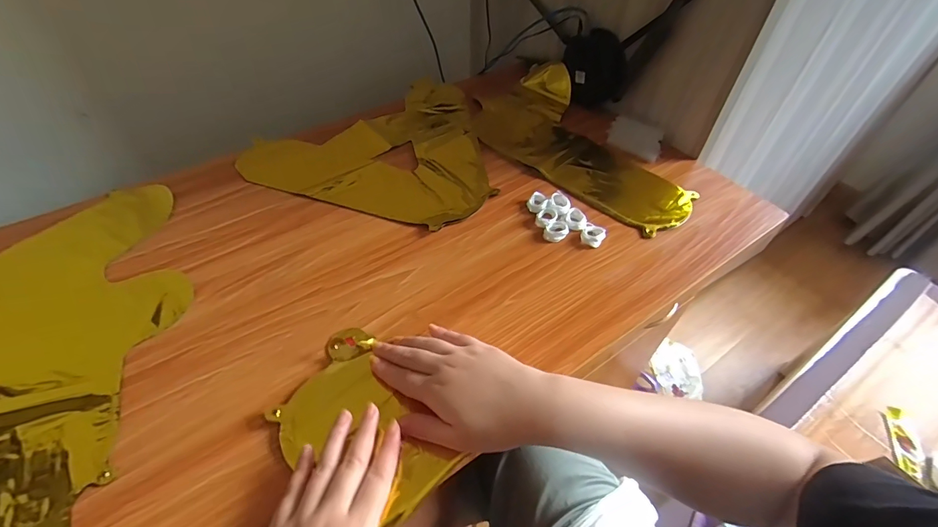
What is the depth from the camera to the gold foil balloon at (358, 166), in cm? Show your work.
Opposite edges: (241, 176), (463, 93)
Actual span parallel to the image plane ≈ 37.5 cm
Apparent span = sqrt((463 - 241)^2 + (176 - 93)^2) = 237 px
Focal length ≈ 410 px
Distance = focal length * actual span / apparent span = 410 * 37.5 / 237 = 64.9 cm
